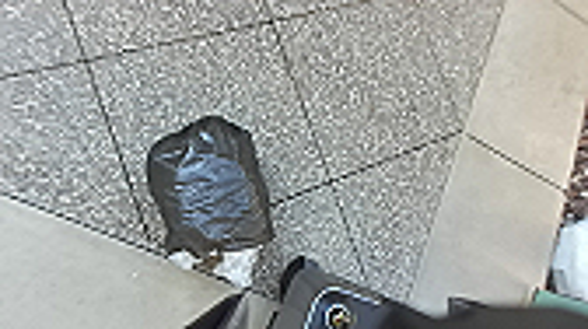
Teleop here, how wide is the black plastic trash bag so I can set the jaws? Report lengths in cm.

23.2 cm

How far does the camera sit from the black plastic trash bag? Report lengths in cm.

70.0 cm

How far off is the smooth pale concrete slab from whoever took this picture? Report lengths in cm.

82.1 cm

